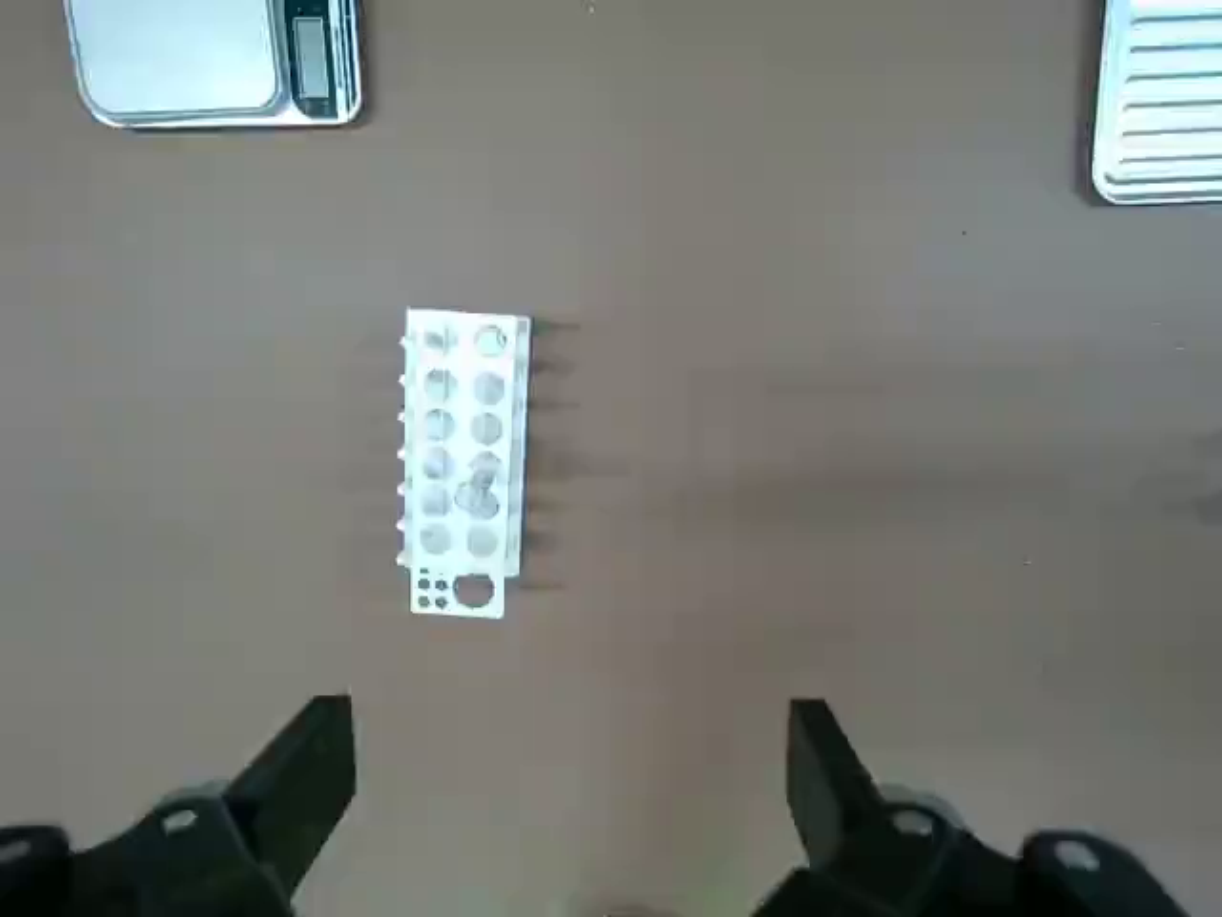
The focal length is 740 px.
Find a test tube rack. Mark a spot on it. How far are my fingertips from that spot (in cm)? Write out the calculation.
Where the fingertips would meet: pixel (575, 709), depth ≈ 15.6 cm
Test tube rack: pixel (461, 459), depth ≈ 53.6 cm
Ahead = object depth - fingertip depth = 53.6 - 15.6 = 38.0 cm
Right of the fingertips ≈ -10.2 cm
Down from the fingertips ≈ -5.8 cm
Total distance = sqrt(ahead^2 + right^2 + down^2) = sqrt(38.0^2 + (-10.2)^2 + (-5.8)^2) = 39.8 cm
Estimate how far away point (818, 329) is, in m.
0.608
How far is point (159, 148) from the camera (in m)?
0.578
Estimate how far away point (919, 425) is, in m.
0.624
